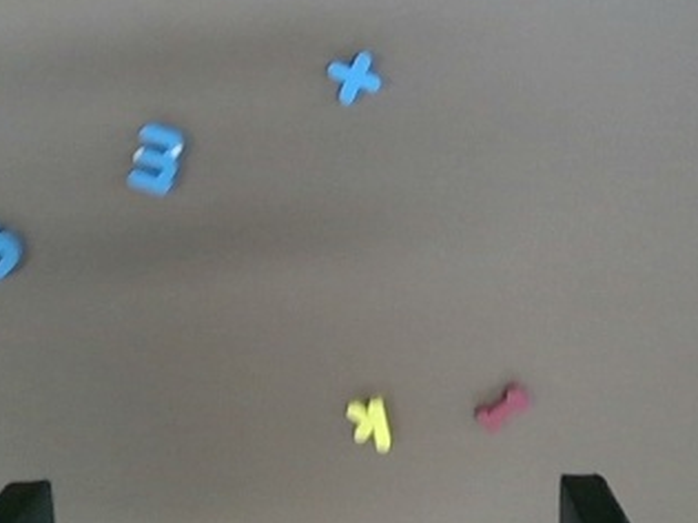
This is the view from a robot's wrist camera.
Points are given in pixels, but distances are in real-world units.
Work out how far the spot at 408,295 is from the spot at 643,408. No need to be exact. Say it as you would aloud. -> Seventeen centimetres
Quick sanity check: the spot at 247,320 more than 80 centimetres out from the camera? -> Nope
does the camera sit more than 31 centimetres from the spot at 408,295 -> Yep
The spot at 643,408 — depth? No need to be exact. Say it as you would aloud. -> Fifty-four centimetres
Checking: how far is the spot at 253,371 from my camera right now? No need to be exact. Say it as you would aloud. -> Fifty-four centimetres
